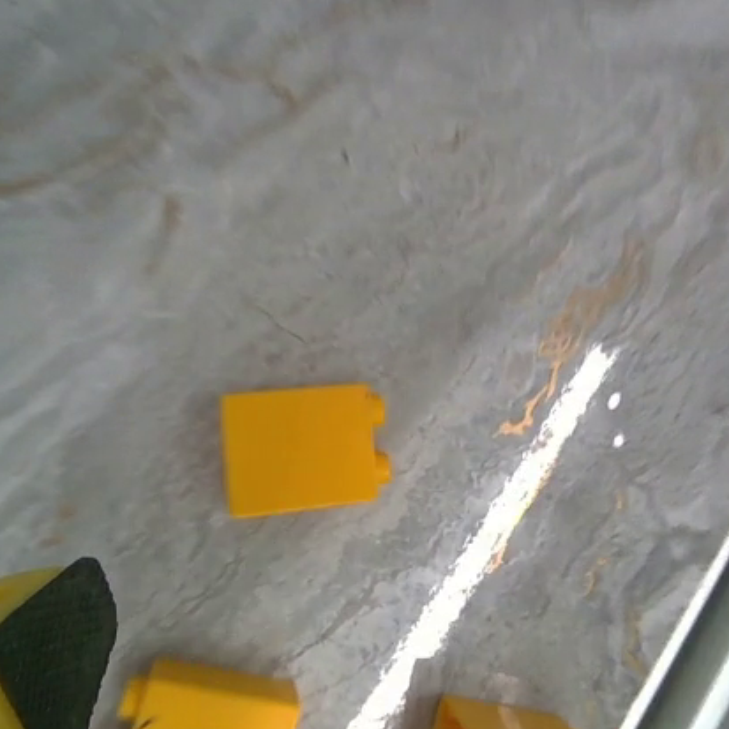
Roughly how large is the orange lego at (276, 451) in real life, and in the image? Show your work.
Physical span ~ 3.9 cm
Endpoints: (222, 456), (375, 444)
Span in the image = sqrt((375 - 222)**2 + (456 - 444)**2) = 153 px
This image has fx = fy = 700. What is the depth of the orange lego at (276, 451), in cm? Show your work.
Distance from the camera = focal length * physical span / span in the image = 700 * 3.9 / 153 = 17.8 cm
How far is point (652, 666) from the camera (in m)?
0.21
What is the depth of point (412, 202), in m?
0.21
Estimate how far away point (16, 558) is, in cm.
17.3
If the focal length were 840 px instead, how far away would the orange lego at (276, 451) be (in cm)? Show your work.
Distance from the camera = focal length * physical span / span in the image = 840 * 3.9 / 153 = 21.4 cm
